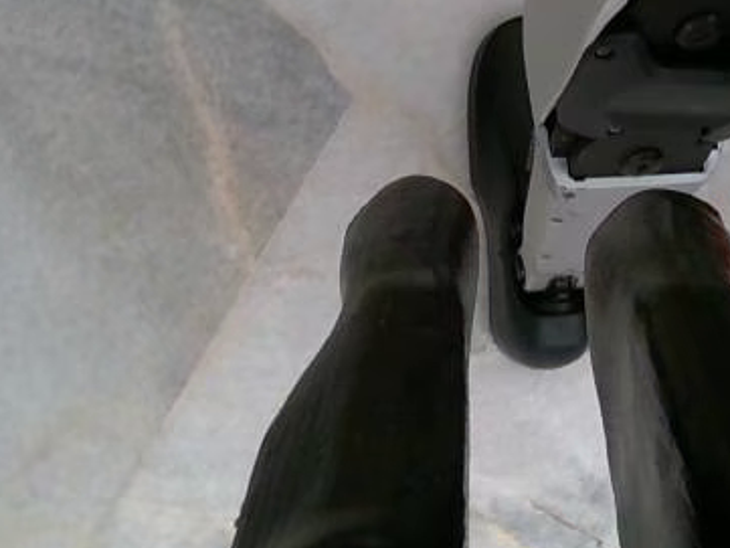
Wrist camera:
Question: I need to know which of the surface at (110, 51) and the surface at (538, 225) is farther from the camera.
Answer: The surface at (110, 51)

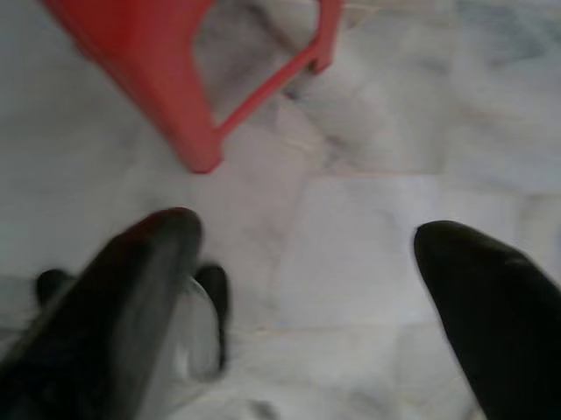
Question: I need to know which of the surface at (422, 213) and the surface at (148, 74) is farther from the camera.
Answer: The surface at (422, 213)

